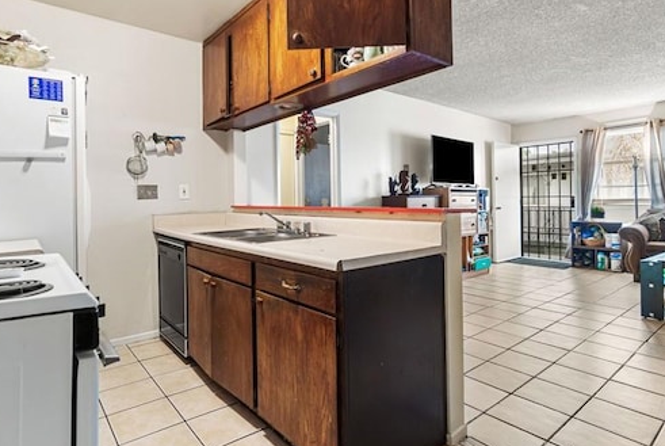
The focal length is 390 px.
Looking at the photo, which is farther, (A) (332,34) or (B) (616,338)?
(B) (616,338)

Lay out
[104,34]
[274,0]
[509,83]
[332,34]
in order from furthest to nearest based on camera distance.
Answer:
1. [509,83]
2. [104,34]
3. [274,0]
4. [332,34]

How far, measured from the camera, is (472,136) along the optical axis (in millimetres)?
6126

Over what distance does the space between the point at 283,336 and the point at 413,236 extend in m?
0.71

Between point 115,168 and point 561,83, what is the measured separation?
15.6 ft

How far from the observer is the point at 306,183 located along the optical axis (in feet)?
15.1

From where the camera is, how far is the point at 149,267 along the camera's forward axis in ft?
9.68

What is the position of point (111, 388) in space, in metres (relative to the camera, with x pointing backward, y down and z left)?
(-2.22, 0.92, 1.24)

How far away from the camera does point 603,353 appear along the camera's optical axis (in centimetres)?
269

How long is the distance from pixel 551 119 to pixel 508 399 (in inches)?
231

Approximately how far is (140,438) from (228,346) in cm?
52

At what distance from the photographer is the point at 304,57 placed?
2028 mm

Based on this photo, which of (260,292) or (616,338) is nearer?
(260,292)

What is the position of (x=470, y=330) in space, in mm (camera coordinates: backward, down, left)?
(-3193, 851, -1107)

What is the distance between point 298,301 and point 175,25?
238cm

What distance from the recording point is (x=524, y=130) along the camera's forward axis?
692 cm

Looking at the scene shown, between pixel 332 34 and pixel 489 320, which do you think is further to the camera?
pixel 489 320

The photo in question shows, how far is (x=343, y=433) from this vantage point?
134 centimetres

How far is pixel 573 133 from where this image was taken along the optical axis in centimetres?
629

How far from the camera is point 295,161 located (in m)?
4.71

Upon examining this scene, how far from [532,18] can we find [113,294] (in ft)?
12.1

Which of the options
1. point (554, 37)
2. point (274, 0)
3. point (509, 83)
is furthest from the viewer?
point (509, 83)

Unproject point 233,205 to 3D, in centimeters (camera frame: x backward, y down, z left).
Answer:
(-325, -16, 84)
